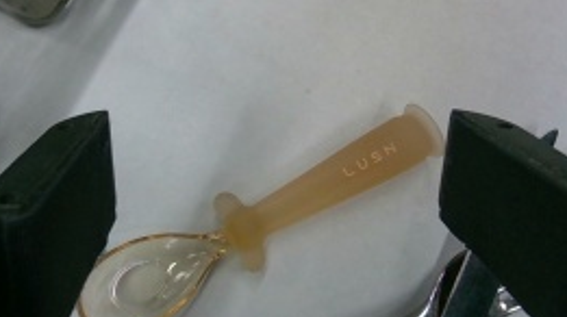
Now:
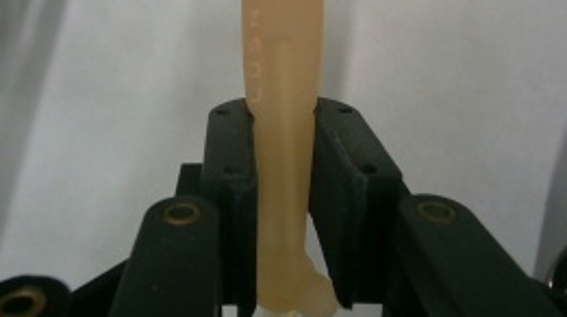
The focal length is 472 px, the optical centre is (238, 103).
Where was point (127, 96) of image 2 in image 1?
[168, 73]
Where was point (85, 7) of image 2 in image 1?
[153, 2]
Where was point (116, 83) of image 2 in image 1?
[162, 62]
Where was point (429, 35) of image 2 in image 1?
[395, 86]
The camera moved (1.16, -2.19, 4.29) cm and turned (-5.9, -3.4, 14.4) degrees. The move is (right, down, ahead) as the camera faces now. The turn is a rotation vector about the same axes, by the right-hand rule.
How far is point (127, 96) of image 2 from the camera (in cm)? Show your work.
Match in image 1: (168, 73)
Lens distortion: small
Without the rotation = (168, 73) rotated by (5.9, 3.4, -14.4) degrees = (184, 40)
Shift in x = 184 - 127 = 57 px
Pixels from centre = 184 - 238 = -54 px
Depth = (focal length · move right - pixels from centre · move ahead) / shift = (472 · 1.16 - (-54) · 4.29) / 57 = (547.52 - (-231.66)) / 57 = 779.18 / 57 = 13.7 cm
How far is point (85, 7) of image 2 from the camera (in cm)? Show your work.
Match in image 1: (153, 2)
Lens distortion: small
Without the rotation = (153, 2) rotated by (5.9, 3.4, -14.4) degrees = (151, -27)
Shift in x = 151 - 85 = 66 px
Pixels from centre = 151 - 238 = -87 px
Depth = (focal length · move right - pixels from centre · move ahead) / shift = (472 · 1.16 - (-87) · 4.29) / 66 = (547.52 - (-373.23)) / 66 = 920.75 / 66 = 14.0 cm
